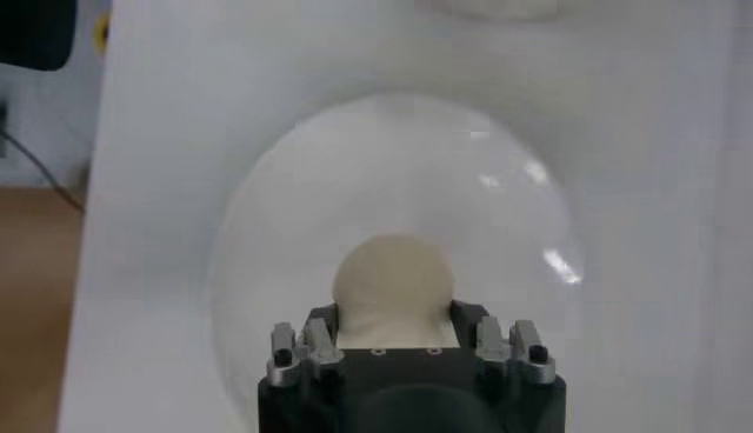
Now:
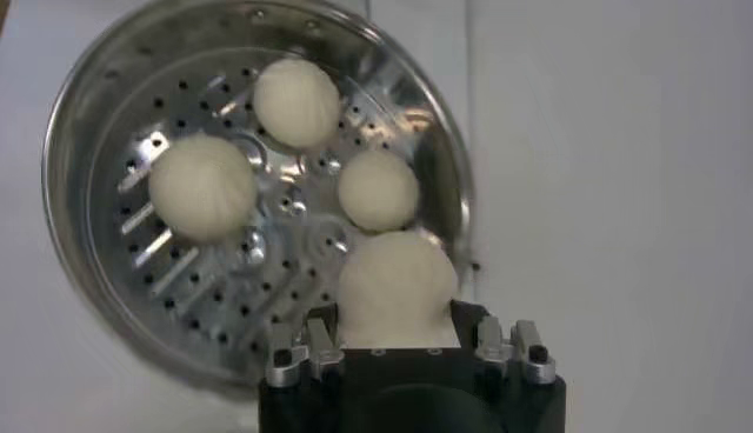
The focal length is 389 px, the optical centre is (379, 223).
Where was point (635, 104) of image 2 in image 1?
out of view
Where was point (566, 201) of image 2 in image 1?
out of view
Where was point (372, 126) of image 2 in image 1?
out of view
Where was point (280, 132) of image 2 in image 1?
out of view
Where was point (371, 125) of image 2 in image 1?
out of view
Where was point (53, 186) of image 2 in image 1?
out of view
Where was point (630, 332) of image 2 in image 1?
out of view
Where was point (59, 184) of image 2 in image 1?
out of view
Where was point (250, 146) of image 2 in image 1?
out of view
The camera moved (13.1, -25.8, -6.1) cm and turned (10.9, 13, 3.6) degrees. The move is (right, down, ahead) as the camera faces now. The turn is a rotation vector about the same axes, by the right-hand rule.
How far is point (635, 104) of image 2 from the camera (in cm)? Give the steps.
Match in image 1: out of view, so can't triangulate
Depth ≈ 45.8 cm
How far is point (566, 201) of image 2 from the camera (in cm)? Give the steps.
Match in image 1: out of view, so can't triangulate
Depth ≈ 48.3 cm
